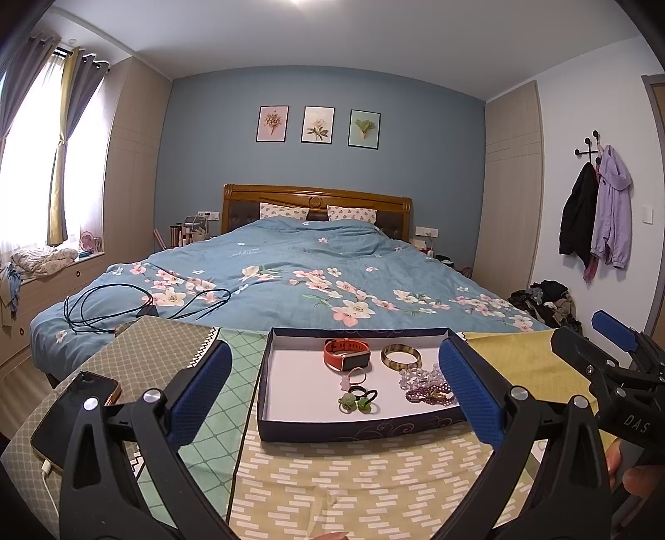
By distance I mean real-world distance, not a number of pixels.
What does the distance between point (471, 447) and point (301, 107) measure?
2.702 m

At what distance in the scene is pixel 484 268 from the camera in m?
2.375

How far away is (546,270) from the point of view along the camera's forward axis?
1490mm

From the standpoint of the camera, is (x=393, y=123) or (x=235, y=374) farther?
(x=393, y=123)

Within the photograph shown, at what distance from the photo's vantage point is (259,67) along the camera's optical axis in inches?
79.75

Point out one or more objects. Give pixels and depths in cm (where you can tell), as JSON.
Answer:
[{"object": "brown bangle", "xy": [401, 357]}, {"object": "phone", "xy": [73, 411]}, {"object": "desk", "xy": [353, 478], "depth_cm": 16.5}, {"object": "orange watch", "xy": [347, 354]}, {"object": "tray", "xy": [358, 430], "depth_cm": 20.4}, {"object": "green hair ties", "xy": [354, 402]}]

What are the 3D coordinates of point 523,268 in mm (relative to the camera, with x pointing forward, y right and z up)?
(1771, 1616, -7)

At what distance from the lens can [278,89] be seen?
2103 millimetres

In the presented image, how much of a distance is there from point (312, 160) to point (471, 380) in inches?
97.65

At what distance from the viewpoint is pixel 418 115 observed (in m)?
2.212

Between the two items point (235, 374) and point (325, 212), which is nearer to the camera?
point (235, 374)

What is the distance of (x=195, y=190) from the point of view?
230.2 centimetres

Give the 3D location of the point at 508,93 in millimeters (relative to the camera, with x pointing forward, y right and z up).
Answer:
(1681, 1769, 1776)

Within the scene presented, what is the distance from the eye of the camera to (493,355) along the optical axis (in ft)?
1.213

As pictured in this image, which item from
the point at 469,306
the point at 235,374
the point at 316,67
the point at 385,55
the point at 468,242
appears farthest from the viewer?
the point at 468,242

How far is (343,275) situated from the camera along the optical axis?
41.07 inches

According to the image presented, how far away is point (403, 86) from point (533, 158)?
150.1 cm

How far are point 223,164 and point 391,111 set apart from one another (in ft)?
5.817
